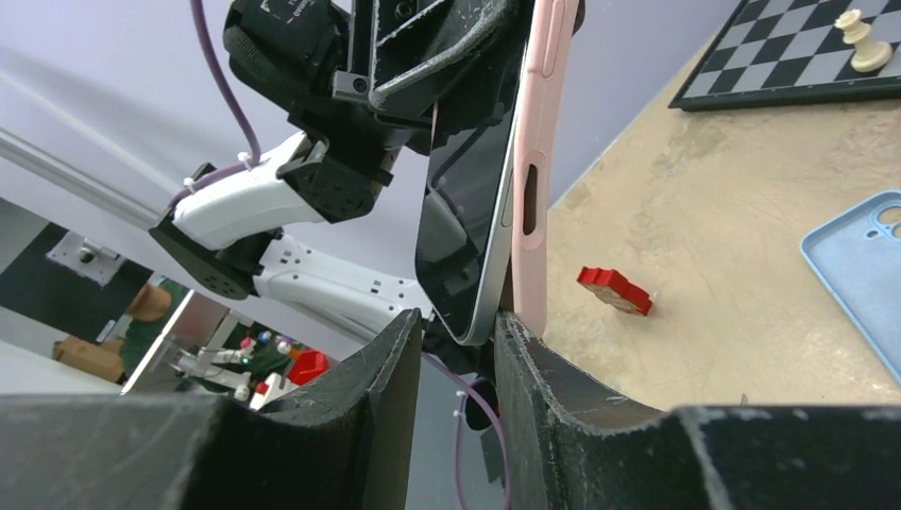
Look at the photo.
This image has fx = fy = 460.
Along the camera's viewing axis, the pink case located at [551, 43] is 11.3 centimetres out.
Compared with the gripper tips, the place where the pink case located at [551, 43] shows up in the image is higher.
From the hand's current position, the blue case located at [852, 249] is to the right.
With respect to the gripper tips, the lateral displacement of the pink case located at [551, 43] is 2.5 centimetres right.
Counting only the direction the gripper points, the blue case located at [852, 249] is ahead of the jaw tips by 15.9 centimetres.
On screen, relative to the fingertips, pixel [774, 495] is lower.
